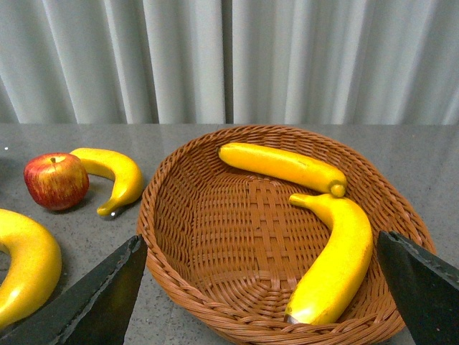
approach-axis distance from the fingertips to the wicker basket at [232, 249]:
14.2 cm
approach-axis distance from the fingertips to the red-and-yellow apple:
21.7 cm
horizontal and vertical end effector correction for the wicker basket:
left: 0.6 cm / down: 14.4 cm
